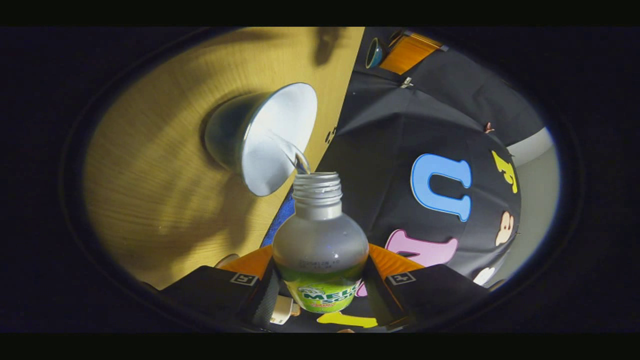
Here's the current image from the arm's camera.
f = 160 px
- Looking at this photo, what's the depth of the bottle seen at [320, 245]?
A. 8.4 centimetres
B. 15.2 centimetres
- A.
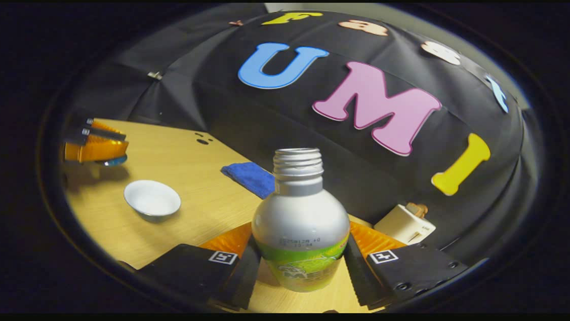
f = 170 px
- Looking at this photo, what's the depth of the spot at pixel [227, 259]?
A. 17.9 centimetres
B. 11.1 centimetres
C. 6.8 centimetres
D. 4.2 centimetres
- C.
